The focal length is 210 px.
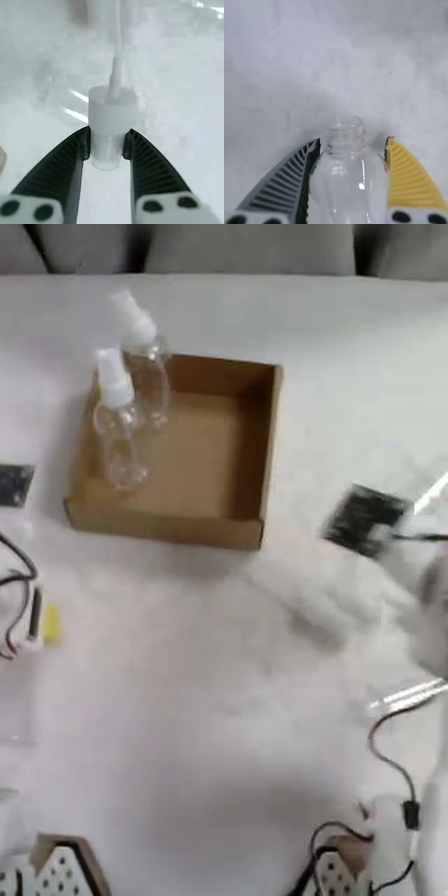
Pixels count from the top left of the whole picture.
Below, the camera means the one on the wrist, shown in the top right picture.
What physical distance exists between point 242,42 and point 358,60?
6.9 centimetres

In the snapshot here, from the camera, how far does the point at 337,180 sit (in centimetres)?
10.4

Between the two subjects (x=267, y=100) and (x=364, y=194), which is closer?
(x=364, y=194)

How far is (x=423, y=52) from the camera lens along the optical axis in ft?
0.40

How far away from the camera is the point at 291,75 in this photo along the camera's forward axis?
5.22 inches

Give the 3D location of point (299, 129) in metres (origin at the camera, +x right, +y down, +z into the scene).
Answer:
(-0.025, 0.012, 0.142)

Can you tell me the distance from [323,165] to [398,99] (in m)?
0.06

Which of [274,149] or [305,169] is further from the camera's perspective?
[274,149]

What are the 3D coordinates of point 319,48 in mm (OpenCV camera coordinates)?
(-10, -38, 127)

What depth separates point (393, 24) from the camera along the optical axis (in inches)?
4.73

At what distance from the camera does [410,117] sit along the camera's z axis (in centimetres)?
13.4

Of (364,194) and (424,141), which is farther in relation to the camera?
(424,141)

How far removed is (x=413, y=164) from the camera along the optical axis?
0.10 metres

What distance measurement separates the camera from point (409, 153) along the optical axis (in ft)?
0.36

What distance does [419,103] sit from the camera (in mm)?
131

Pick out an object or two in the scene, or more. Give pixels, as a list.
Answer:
- clear bottle (345, 135)

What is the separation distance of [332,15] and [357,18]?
0.57 inches

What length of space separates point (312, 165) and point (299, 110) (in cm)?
4.1
